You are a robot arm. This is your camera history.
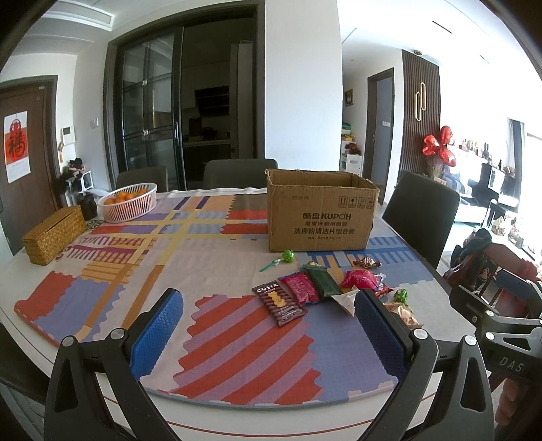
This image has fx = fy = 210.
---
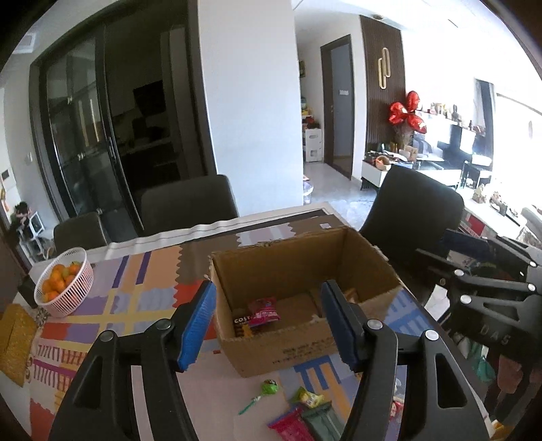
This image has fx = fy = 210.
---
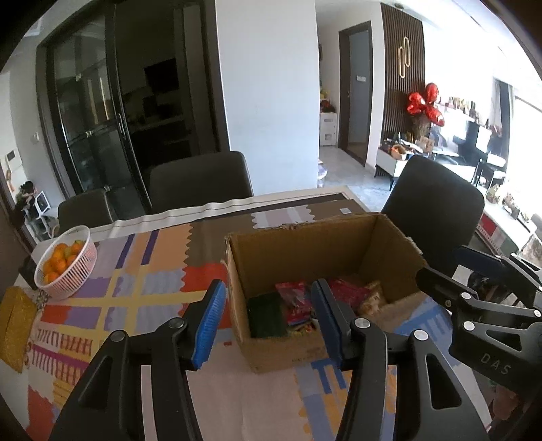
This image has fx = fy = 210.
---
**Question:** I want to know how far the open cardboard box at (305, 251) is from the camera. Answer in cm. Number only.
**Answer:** 30.4

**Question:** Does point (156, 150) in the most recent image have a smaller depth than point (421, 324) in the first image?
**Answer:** no

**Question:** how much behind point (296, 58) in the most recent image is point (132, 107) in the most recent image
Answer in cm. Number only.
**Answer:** 156.5

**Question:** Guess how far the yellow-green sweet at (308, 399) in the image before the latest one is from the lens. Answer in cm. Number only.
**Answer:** 22.3

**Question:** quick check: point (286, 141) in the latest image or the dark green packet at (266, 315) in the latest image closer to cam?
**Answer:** dark green packet at (266, 315) in the latest image

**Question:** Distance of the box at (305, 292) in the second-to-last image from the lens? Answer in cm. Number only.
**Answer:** 39.9

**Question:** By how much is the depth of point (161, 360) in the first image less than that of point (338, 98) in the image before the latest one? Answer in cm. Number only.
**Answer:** 258.9

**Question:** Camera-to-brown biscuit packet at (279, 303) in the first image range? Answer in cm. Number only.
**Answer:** 31.2

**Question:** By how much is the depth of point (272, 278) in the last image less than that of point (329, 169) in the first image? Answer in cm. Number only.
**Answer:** 125.4

